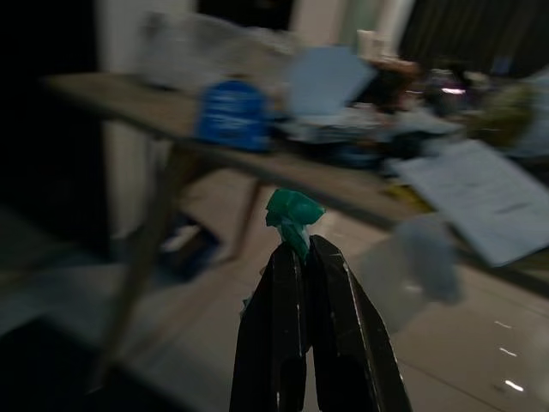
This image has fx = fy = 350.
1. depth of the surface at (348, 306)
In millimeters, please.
~75 mm
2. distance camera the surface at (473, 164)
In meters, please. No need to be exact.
~0.33 m
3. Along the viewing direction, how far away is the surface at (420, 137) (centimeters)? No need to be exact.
~35 cm
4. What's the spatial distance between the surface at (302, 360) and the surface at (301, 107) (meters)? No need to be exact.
~0.35 m
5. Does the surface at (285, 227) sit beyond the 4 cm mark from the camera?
Yes
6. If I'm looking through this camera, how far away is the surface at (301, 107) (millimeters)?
~390 mm
